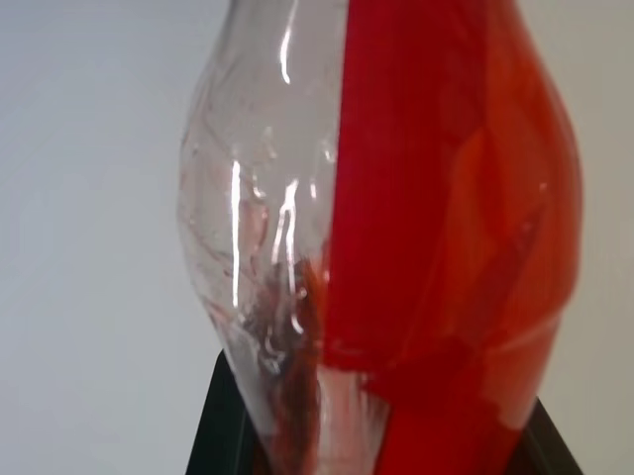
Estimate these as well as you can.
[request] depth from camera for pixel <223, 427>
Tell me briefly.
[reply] Roughly 62 millimeters.
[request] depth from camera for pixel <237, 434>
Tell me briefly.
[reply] Roughly 60 millimeters.
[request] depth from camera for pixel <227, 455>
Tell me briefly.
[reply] Roughly 59 millimeters.
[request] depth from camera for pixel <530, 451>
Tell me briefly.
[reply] Roughly 63 millimeters.
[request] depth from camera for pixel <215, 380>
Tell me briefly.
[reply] Roughly 71 millimeters.
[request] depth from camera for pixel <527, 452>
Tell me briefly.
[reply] Roughly 63 millimeters.
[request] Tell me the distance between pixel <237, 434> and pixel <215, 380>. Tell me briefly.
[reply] 13 millimeters
